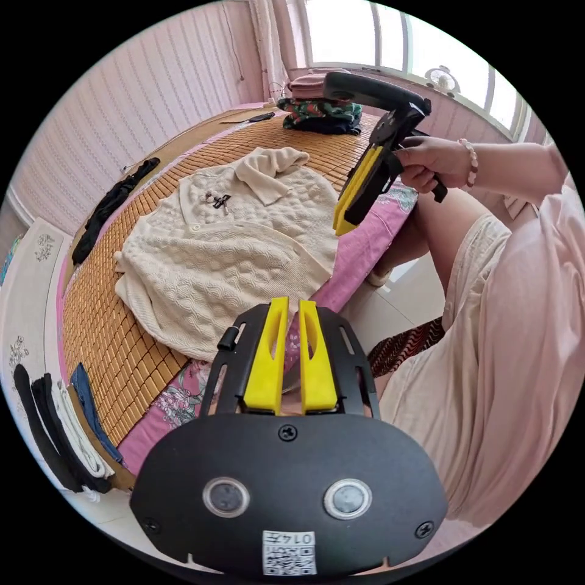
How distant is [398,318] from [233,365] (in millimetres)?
909

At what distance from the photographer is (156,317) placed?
28.3cm

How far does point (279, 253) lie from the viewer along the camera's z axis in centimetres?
29.6

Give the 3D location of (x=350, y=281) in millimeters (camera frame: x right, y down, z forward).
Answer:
(104, -32, 309)

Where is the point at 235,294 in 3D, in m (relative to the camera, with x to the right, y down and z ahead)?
(-0.100, -0.007, 0.282)

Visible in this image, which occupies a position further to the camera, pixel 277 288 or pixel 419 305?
pixel 419 305

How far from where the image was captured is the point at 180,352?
251 mm

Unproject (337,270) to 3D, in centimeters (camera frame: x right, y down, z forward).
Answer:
(7.7, -4.9, 29.7)

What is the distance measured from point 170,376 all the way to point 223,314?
0.16 m

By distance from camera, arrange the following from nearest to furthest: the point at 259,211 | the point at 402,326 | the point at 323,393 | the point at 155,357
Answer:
the point at 323,393 < the point at 155,357 < the point at 259,211 < the point at 402,326

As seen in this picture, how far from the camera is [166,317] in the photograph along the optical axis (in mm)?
281

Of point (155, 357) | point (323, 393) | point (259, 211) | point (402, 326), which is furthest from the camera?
point (402, 326)

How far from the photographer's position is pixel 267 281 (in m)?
0.28

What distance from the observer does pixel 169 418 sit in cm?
21.9

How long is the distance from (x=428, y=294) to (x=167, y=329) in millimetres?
1146

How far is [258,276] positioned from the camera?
0.944 feet

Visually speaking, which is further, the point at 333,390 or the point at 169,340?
the point at 169,340

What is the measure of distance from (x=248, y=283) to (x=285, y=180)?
29.2 cm

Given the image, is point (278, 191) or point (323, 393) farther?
point (278, 191)

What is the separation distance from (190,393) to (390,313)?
87.8 cm

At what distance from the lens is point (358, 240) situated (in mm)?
313

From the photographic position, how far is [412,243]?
1.522 ft

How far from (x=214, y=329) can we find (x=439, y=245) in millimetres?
503
